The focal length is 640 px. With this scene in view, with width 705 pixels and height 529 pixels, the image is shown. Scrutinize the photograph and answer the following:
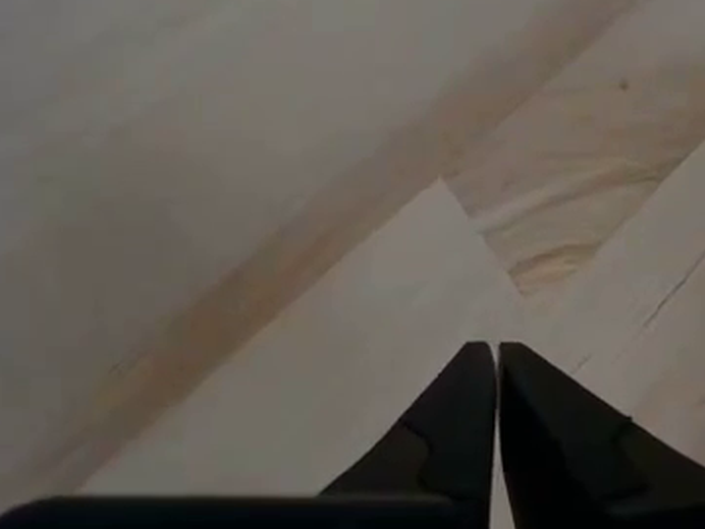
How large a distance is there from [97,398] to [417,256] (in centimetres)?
7.6

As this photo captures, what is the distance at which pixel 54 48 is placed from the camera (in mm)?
129

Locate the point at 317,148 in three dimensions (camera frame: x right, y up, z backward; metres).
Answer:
(-0.007, 0.026, -0.147)

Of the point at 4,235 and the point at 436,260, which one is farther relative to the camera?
the point at 436,260

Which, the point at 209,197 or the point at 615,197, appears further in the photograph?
the point at 615,197

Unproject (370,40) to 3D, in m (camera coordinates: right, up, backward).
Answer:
(0.004, 0.052, -0.148)

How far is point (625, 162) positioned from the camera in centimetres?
17.5

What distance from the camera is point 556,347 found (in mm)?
173

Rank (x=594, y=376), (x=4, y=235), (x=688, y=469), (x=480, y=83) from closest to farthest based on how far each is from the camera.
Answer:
1. (x=688, y=469)
2. (x=4, y=235)
3. (x=480, y=83)
4. (x=594, y=376)

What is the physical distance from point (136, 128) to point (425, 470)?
101 millimetres

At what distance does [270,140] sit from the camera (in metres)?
0.14

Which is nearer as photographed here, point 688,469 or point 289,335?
point 688,469

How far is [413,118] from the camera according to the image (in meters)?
0.15

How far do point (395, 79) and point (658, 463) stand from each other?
113 mm

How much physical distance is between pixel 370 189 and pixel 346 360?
0.04 metres

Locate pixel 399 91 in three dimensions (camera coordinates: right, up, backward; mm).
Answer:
(12, 41, -152)

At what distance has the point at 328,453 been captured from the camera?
0.508 feet

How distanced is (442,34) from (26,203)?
0.10 meters

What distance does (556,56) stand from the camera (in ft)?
0.54

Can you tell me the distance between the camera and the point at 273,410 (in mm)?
150

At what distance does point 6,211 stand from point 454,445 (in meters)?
0.10

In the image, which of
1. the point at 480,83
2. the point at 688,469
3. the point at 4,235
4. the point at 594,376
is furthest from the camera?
the point at 594,376

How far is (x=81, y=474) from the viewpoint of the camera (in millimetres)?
138
